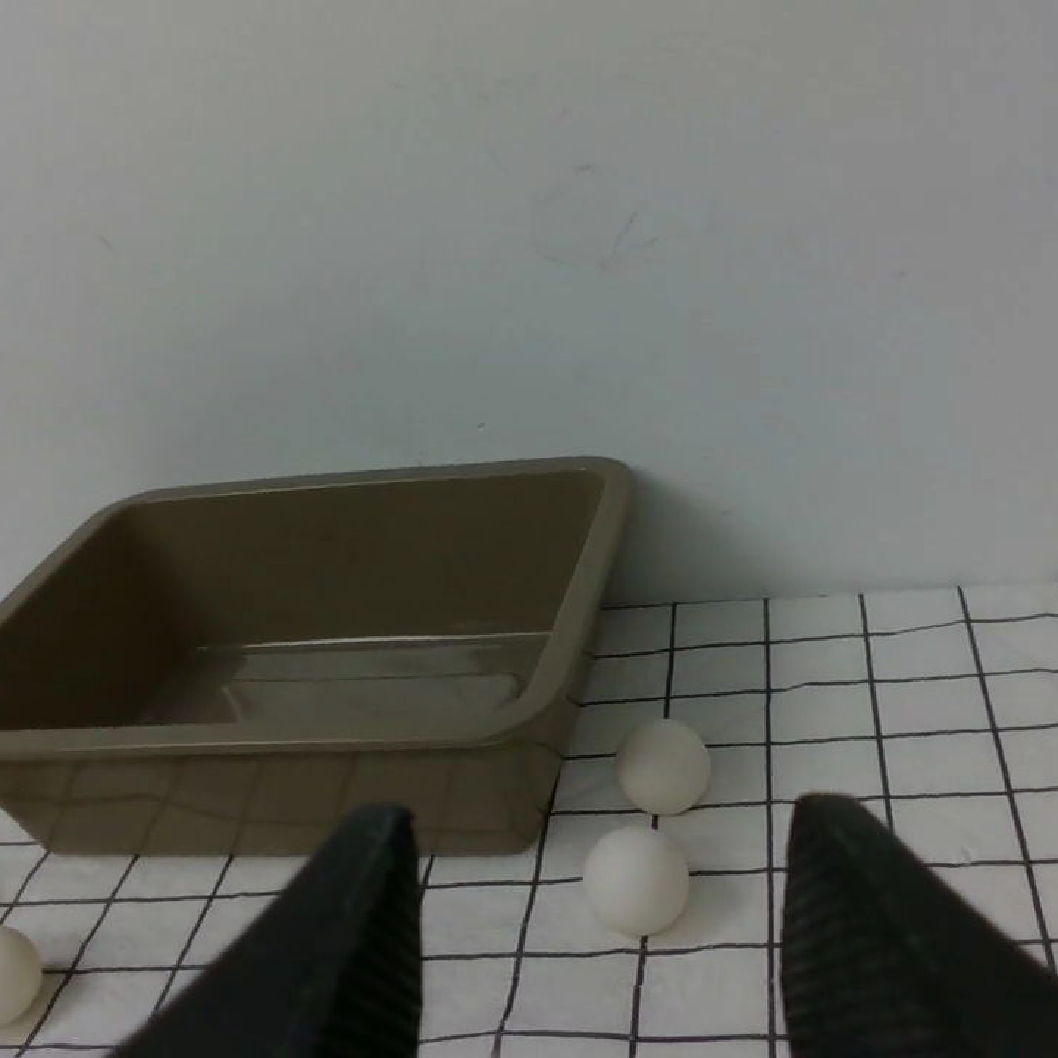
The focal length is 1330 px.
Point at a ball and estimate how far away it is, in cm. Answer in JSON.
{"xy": [632, 869], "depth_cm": 49.2}
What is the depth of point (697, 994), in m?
0.48
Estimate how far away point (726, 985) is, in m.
0.48
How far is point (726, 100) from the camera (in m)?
0.56
